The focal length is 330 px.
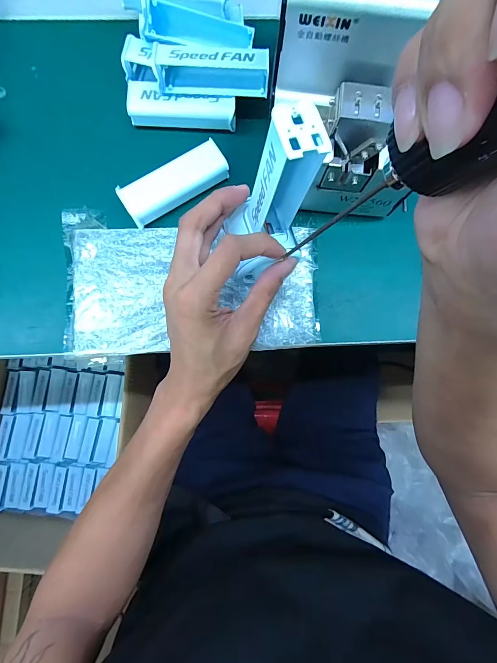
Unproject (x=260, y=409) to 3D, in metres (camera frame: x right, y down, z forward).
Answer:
(0.023, 0.144, 0.613)

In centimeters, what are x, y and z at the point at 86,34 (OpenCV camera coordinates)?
(-16.8, -31.0, 34.5)

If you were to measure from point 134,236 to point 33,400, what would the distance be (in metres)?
0.690

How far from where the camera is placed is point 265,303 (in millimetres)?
252

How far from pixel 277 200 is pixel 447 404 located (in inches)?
7.28

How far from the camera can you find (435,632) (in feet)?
0.703

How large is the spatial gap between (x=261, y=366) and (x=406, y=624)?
2.909 feet

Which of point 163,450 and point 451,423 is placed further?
point 163,450

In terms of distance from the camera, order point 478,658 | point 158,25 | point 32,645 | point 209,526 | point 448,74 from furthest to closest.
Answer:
point 209,526 > point 158,25 > point 32,645 > point 478,658 > point 448,74

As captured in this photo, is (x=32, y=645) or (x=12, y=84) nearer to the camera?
(x=32, y=645)

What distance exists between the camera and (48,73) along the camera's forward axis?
343mm

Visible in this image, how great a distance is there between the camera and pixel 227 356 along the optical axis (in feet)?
0.819

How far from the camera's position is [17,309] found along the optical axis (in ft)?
1.008

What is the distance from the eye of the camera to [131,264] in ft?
1.024

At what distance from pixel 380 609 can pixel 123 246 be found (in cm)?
35.8

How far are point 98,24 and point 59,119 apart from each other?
10.7 centimetres

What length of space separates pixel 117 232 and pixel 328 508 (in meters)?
0.399

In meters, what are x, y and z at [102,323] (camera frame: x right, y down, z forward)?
(-0.134, -0.007, 0.304)

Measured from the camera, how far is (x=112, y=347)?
0.305m

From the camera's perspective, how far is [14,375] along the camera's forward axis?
2.648ft

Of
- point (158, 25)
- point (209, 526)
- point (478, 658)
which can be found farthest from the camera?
point (209, 526)

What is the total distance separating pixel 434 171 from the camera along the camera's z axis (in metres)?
0.109

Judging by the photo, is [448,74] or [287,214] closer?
[448,74]
